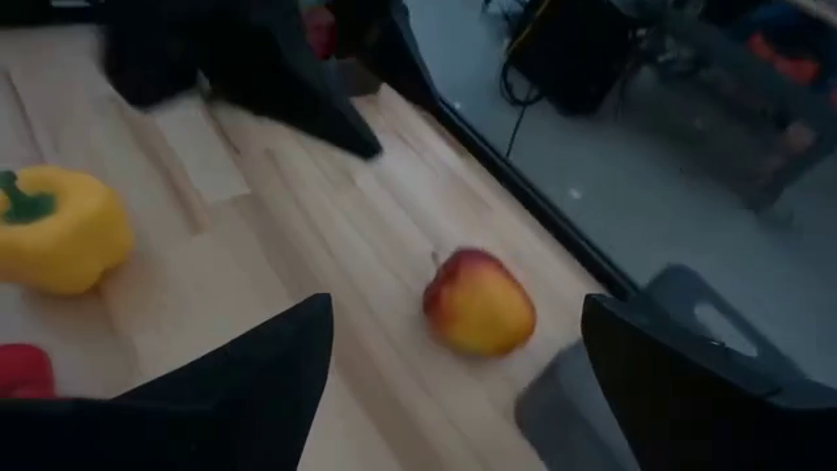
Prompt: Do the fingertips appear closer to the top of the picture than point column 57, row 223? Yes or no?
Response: no

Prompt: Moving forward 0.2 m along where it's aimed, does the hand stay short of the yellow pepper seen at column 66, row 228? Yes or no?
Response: no

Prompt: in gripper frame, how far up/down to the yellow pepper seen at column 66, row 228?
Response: 0.028 m down

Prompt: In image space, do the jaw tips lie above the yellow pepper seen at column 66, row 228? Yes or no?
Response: no

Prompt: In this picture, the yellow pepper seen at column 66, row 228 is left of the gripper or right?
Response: left

